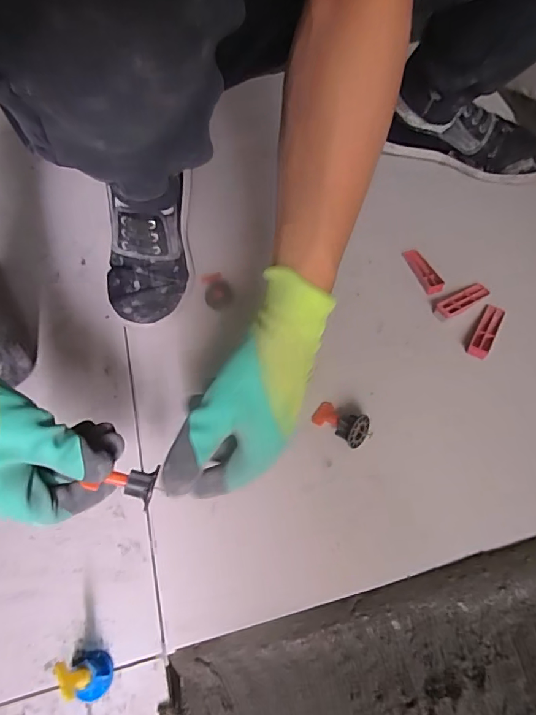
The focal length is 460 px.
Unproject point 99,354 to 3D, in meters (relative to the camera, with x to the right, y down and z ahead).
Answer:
(-0.194, -0.003, 0.529)

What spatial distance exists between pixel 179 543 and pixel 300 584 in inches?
4.40

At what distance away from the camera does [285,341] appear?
0.999 ft

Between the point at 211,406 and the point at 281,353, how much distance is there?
5.7cm

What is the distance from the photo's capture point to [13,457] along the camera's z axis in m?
0.30

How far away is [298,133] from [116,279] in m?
0.30

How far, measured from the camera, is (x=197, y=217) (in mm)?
647

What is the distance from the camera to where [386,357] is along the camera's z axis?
497 mm

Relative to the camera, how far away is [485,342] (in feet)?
1.59

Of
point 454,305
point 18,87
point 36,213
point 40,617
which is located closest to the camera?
point 18,87

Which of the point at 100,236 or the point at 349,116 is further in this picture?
the point at 100,236

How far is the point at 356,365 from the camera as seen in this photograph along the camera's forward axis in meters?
0.49

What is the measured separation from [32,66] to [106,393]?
376mm

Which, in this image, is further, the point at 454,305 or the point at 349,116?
the point at 454,305

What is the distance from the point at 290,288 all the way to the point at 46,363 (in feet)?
1.14

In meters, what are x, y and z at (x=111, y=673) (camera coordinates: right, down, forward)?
(-0.124, 0.251, 0.367)

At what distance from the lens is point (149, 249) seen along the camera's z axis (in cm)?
51.3

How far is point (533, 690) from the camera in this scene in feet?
1.15

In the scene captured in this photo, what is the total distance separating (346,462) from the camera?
44.8 cm

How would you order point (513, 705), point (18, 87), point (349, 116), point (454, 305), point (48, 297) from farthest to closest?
point (48, 297)
point (454, 305)
point (513, 705)
point (349, 116)
point (18, 87)

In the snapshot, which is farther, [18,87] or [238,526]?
[238,526]

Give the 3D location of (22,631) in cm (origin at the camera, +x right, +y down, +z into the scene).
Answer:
(-20.7, 23.1, 38.9)

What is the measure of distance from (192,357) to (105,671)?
29.2 cm
